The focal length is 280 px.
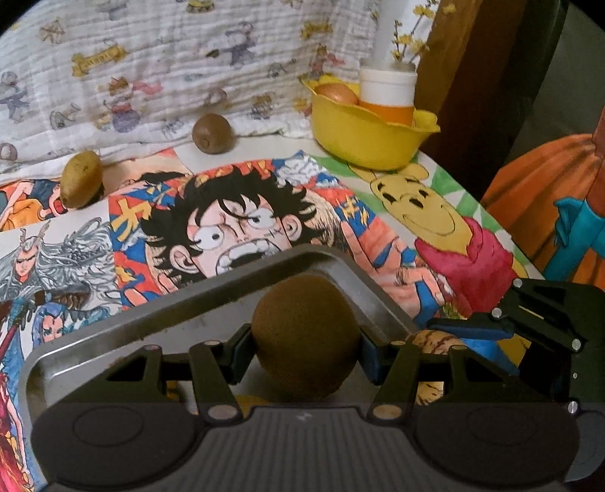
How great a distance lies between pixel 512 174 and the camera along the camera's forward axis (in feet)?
1.685

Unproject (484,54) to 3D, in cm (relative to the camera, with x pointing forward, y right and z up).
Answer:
(33.6, 33.9, 39.6)

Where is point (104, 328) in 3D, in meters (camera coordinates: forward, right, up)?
(0.159, -0.145, -0.047)

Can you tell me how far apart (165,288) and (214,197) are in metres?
0.119

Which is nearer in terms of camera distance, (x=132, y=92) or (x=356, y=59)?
(x=132, y=92)

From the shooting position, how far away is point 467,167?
1.973 feet

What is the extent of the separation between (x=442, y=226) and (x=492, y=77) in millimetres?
397

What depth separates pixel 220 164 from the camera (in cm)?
34.6

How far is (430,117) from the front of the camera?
39.0 cm

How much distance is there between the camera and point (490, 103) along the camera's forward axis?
1.492ft

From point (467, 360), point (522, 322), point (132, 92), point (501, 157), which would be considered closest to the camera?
point (467, 360)

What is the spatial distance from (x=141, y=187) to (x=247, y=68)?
0.723 feet

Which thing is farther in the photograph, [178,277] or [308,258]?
[308,258]

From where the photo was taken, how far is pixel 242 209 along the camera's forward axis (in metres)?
0.284

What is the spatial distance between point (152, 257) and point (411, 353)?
0.731 ft

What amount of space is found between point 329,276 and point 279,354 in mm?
130

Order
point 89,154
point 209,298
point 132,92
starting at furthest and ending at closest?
point 132,92, point 89,154, point 209,298

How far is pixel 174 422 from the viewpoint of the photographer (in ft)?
0.165

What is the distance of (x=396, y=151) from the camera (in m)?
0.361

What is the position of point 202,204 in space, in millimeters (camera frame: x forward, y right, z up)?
(277, -108, 61)

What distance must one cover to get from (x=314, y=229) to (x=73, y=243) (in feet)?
0.844

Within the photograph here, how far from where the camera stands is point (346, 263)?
249 mm

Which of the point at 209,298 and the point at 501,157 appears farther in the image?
the point at 501,157
